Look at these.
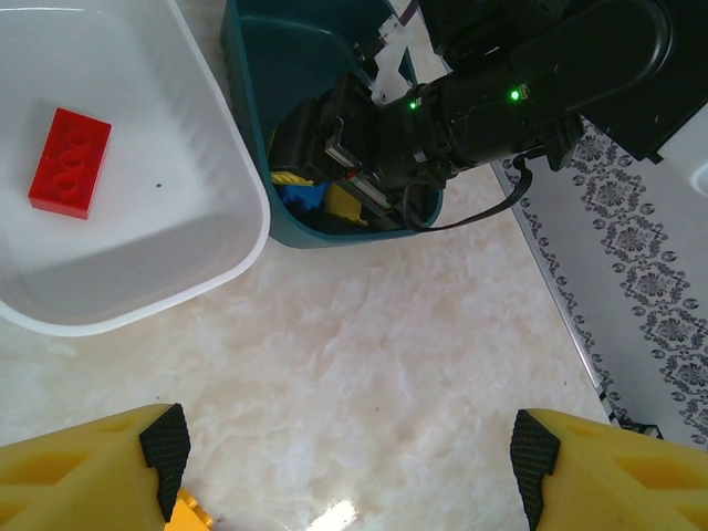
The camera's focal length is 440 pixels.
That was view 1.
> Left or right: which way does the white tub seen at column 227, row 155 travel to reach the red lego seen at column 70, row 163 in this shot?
left
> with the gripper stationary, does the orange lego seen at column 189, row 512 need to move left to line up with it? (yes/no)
No
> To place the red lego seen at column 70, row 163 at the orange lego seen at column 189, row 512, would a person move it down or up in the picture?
down
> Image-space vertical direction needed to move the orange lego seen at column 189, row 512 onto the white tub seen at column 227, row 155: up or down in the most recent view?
up
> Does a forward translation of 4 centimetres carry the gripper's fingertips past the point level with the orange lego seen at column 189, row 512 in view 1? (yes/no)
No
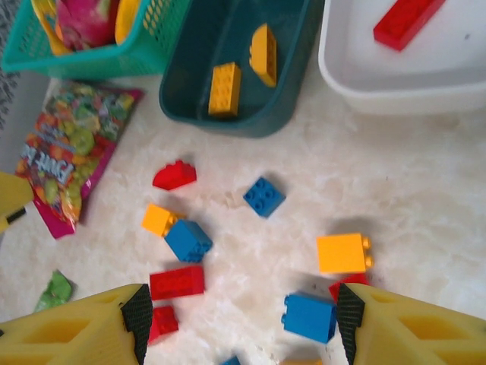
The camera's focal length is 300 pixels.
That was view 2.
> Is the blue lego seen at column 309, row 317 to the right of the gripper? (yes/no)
Yes
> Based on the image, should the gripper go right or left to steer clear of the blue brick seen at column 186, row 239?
right
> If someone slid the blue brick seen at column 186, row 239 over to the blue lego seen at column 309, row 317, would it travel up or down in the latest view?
down
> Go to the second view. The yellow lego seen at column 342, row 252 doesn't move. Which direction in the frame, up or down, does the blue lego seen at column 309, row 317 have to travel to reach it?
up
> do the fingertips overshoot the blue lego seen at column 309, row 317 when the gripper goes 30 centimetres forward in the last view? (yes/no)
Yes
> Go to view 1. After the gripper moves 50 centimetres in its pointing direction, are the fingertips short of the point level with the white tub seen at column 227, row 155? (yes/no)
No
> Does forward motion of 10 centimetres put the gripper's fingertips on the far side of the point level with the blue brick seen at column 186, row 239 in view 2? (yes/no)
No
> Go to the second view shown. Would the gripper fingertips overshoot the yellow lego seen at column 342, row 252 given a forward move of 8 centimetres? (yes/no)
No
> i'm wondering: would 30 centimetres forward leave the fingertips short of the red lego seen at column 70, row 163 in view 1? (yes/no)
No
